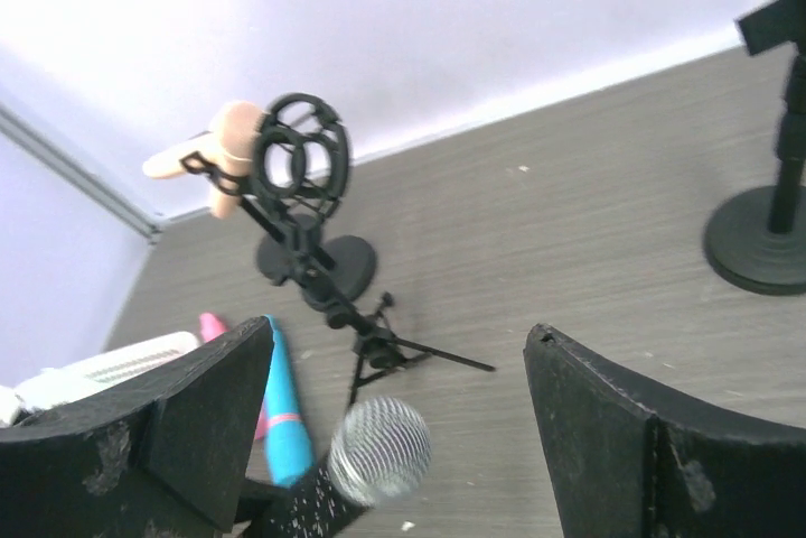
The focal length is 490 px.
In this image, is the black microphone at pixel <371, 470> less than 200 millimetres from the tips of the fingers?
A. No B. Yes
B

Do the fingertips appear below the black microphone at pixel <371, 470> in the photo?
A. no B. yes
A

